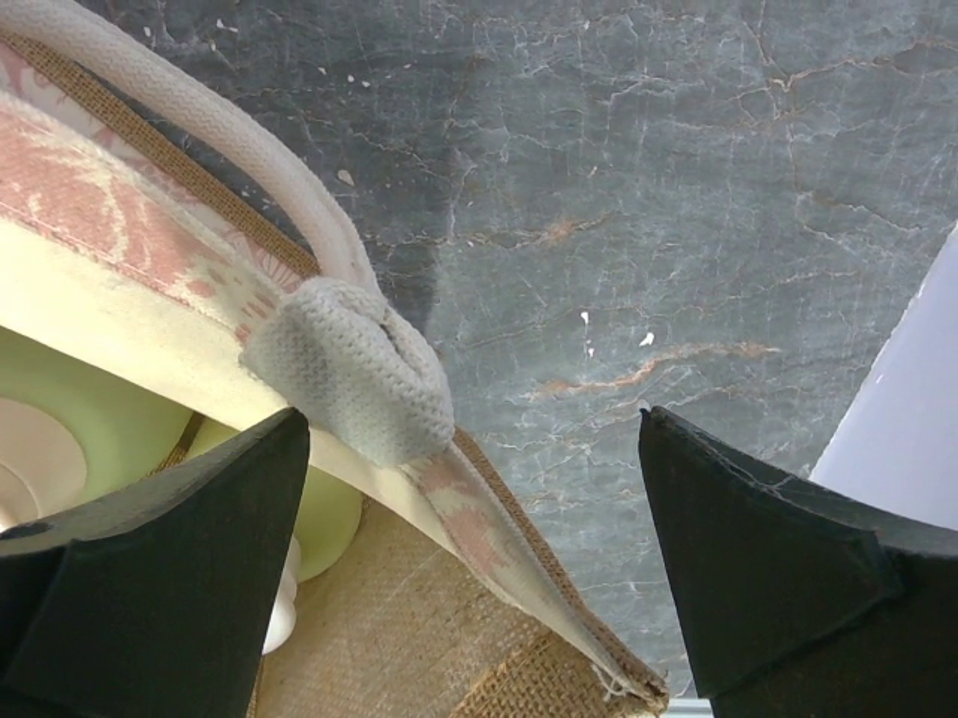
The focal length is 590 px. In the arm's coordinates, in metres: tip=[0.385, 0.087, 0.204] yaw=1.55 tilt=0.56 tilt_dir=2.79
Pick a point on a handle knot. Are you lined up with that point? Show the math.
Handle knot: pixel (352, 365)
Where the gripper would land: (404, 272)
Error right in the image ~ -0.028 m
Error up in the image ~ 0.023 m, after correcting for the viewing angle (in raw pixels, the point is below the landing spot)
Image right, in the arm's axes = (cos(yaw), sin(yaw)) = (cos(1.55), sin(1.55)) = (0.021, 1.000)
Image up, in the arm's axes = (-sin(yaw), cos(yaw)) = (-1.000, 0.021)
Move = error right * image right + error up * image up = -0.028 * (0.021, 1.000) + 0.023 * (-1.000, 0.021) = (-0.024, -0.028) m
New position = tip + move = (0.385, 0.087) + (-0.024, -0.028) = (0.361, 0.059) m
Length of the move = sqrt((-0.024)**2 + (-0.028)**2) = 0.037 m
Lined up (within 0.02 m)? 0.037 >= 0.02, so no
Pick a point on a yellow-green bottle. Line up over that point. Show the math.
Yellow-green bottle: pixel (66, 395)
Where the gripper would land: (404, 272)
Error right in the image ~ -0.119 m
Error up in the image ~ -0.006 m
Image right, in the arm's axes = (cos(yaw), sin(yaw)) = (cos(1.55), sin(1.55)) = (0.021, 1.000)
Image up, in the arm's axes = (-sin(yaw), cos(yaw)) = (-1.000, 0.021)
Move = error right * image right + error up * image up = -0.119 * (0.021, 1.000) + (-0.006) * (-1.000, 0.021) = (0.004, -0.119) m
New position = tip + move = (0.385, 0.087) + (0.004, -0.119) = (0.389, -0.032) m
Length of the move = sqrt(0.004**2 + (-0.119)**2) = 0.119 m
Lined up to begin with (within 0.02 m)? 0.119 >= 0.02, so no
